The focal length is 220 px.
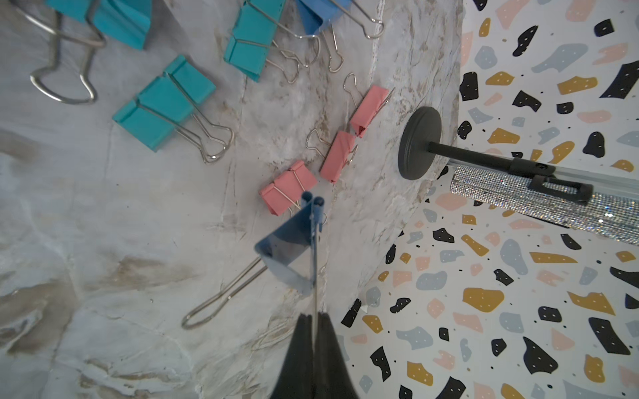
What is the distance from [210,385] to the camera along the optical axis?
23.5 centimetres

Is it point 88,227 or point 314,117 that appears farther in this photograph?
point 314,117

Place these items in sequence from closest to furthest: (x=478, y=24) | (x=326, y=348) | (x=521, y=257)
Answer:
(x=326, y=348)
(x=478, y=24)
(x=521, y=257)

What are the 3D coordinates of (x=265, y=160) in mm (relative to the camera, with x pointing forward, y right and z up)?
(198, -44, 31)

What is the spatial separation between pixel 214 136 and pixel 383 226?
314mm

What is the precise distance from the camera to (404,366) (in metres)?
0.389

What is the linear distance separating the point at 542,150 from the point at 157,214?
645 mm

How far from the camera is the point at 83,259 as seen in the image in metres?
0.135

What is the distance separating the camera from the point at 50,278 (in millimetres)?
128

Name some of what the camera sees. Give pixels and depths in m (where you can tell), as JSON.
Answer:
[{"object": "blue clip", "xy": [287, 253]}, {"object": "mic stand", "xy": [420, 143], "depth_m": 0.346}]

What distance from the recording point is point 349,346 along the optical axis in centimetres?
43.7

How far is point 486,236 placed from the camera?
1.502 feet

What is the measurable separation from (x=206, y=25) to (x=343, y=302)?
1.232ft

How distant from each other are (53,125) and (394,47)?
0.997ft

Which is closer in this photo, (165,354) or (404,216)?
(165,354)

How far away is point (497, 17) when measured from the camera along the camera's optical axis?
14.09 inches

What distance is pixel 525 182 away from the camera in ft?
0.836

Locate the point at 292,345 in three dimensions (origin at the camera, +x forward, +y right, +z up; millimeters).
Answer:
(75, -8, -46)
